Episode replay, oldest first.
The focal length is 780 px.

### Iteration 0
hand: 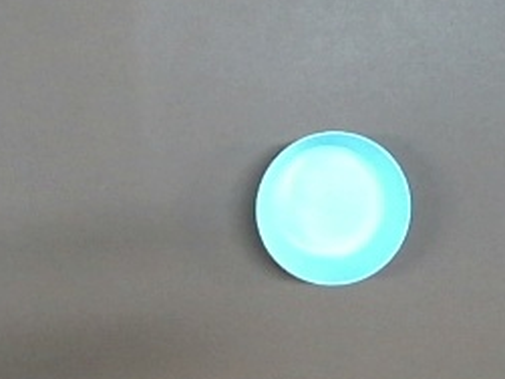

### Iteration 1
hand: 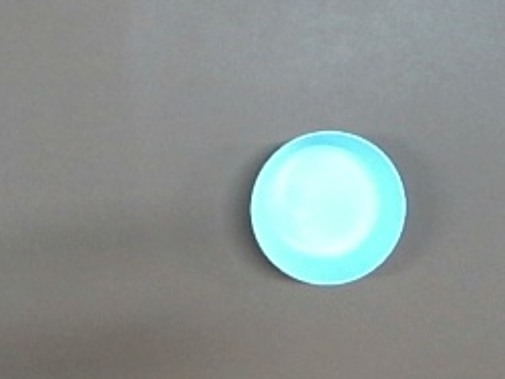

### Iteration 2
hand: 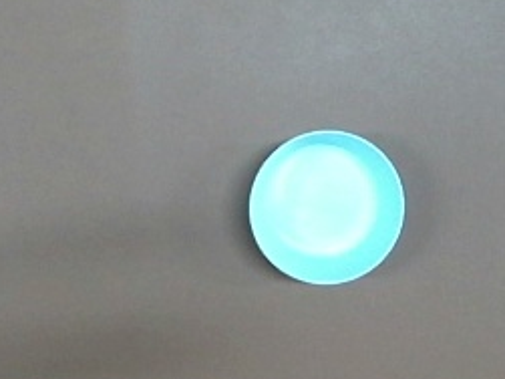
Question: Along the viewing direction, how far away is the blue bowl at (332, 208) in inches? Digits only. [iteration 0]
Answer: 25.2

